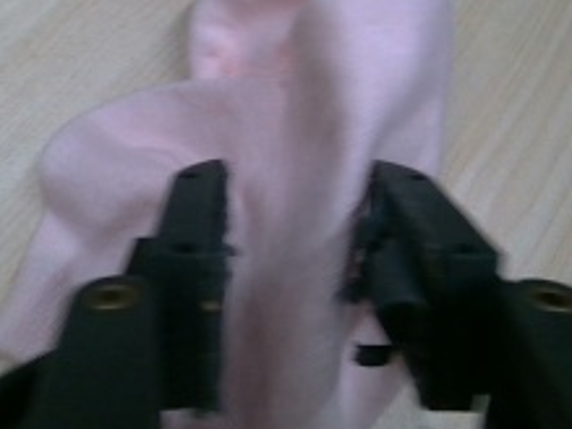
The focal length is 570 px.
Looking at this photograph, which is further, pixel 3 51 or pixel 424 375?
pixel 3 51

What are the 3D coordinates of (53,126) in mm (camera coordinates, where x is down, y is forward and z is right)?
(-21, 130, -55)

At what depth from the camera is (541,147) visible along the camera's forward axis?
0.545 feet

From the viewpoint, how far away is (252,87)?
11.9 centimetres

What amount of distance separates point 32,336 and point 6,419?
0.187ft

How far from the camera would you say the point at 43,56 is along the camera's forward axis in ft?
0.441

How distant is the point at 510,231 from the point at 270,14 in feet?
0.276

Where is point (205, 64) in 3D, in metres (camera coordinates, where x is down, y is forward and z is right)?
(-0.036, 0.134, -0.020)

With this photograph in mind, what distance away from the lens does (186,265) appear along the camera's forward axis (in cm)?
7.3

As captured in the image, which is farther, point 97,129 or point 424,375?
point 97,129

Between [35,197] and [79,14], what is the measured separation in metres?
0.051

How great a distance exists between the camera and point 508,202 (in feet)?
0.515

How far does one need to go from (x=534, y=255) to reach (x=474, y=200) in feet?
0.068

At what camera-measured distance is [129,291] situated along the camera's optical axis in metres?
0.070

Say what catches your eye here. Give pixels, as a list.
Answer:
- pink cloth [322, 129]

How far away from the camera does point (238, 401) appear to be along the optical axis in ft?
0.352

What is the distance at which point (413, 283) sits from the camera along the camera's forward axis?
0.264 ft

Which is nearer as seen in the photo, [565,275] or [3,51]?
[3,51]
